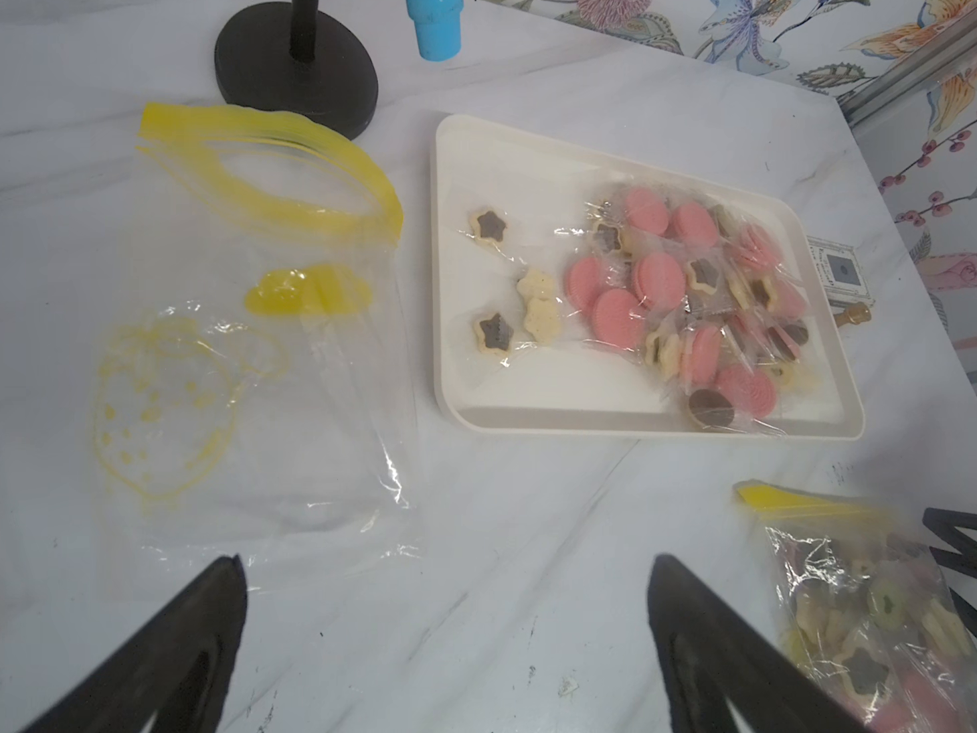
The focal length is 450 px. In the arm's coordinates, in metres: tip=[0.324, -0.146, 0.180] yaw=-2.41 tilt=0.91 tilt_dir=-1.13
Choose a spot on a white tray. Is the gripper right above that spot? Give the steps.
White tray: at (563, 389)
Spot straight below the gripper: (341, 550)
Gap right in the image ≈ 0.143 m
Gap up in the image ≈ 0.092 m
Image right, in the arm's axes = (cos(yaw), sin(yaw)) = (cos(-2.41), sin(-2.41)) = (-0.744, -0.668)
Image up, in the arm's axes = (-sin(yaw), cos(yaw)) = (0.668, -0.744)
Move = gap right × image right + gap up × image up = 0.143 × (-0.744, -0.668) + 0.092 × (0.668, -0.744) = (-0.045, -0.164) m
Target = tip + move = (0.324, -0.146) + (-0.045, -0.164) = (0.279, -0.310) m
Length of the move = √((-0.045)² + (-0.164)²) = 0.170 m
Lined up (within 0.02 m)? 0.170 ≥ 0.02, so no
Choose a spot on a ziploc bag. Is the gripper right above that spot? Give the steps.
Ziploc bag: at (255, 400)
Spot straight below the gripper: (341, 550)
Gap right in the image ≈ -0.053 m
Gap up in the image ≈ 0.072 m
Image right, in the arm's axes = (cos(yaw), sin(yaw)) = (cos(-2.41), sin(-2.41)) = (-0.744, -0.668)
Image up, in the arm's axes = (-sin(yaw), cos(yaw)) = (0.668, -0.744)
Move = gap right × image right + gap up × image up = -0.053 × (-0.744, -0.668) + 0.072 × (0.668, -0.744) = (0.088, -0.018) m
Target = tip + move = (0.324, -0.146) + (0.088, -0.018) = (0.412, -0.164) m
Length of the move = √(0.088² + (-0.018)²) = 0.090 m
Lined up (within 0.02 m)? 0.090 ≥ 0.02, so no
